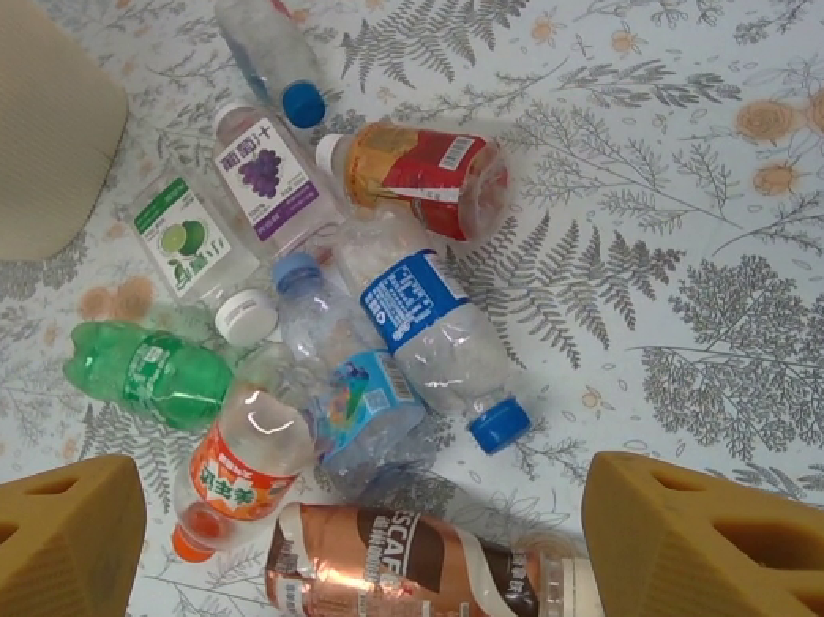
Reading the image line by line, starting at the top like a page of text, which of the coffee bottle @ 406,568 or the blue-label bottle @ 430,325 comes later?
(A) the blue-label bottle
(B) the coffee bottle
B

If this photo were flipped upside down, would the blue-label bottle @ 430,325 appear below the coffee bottle @ 406,568?
(A) yes
(B) no
A

